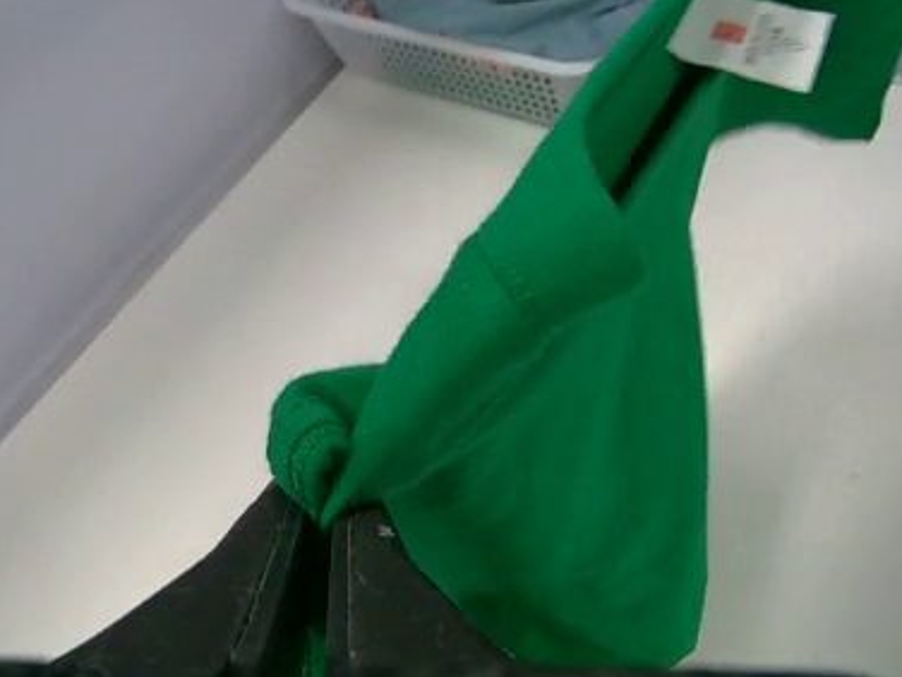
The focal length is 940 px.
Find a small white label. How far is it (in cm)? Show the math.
Location: (764, 42)
Opposite edges: (741, 74), (759, 0)
Size in pixels = sqrt((759 - 741)^2 + (74 - 0)^2) = 76 px
Physical size: about 1.6 cm
Depth = focal length * physical size / size in pixels = 940 * 1.6 / 76 = 19.8 cm
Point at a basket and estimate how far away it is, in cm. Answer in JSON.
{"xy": [483, 78], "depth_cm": 83.8}
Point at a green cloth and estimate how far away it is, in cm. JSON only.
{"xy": [562, 296], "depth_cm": 12.9}
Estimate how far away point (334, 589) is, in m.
0.100
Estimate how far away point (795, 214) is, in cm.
75.0
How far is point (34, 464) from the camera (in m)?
0.800
